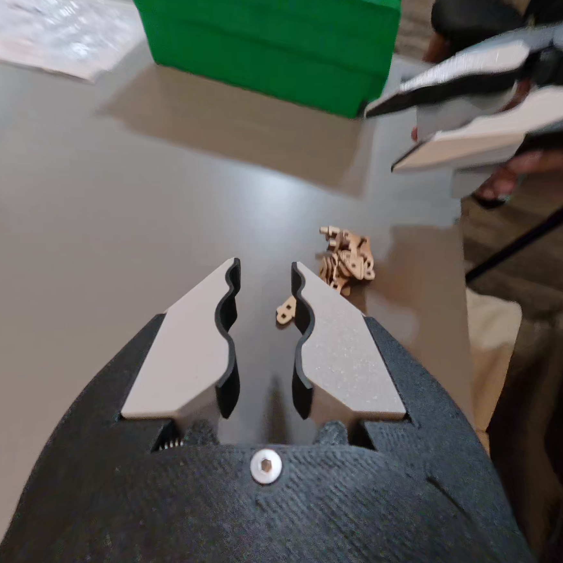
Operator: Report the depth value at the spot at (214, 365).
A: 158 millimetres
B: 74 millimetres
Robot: B: 74 millimetres
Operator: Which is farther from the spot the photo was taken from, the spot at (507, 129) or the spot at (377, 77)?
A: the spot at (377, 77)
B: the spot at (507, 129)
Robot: A: the spot at (377, 77)
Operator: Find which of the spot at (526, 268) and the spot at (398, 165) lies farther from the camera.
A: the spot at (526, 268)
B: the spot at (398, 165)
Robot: A: the spot at (526, 268)
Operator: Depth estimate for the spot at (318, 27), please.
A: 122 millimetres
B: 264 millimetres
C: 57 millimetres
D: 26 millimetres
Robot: B: 264 millimetres
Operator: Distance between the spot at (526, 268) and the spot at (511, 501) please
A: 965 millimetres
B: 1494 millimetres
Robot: B: 1494 millimetres
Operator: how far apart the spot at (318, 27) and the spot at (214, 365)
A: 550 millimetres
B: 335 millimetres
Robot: B: 335 millimetres
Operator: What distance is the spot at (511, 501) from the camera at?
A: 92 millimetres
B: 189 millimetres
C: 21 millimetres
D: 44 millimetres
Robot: B: 189 millimetres
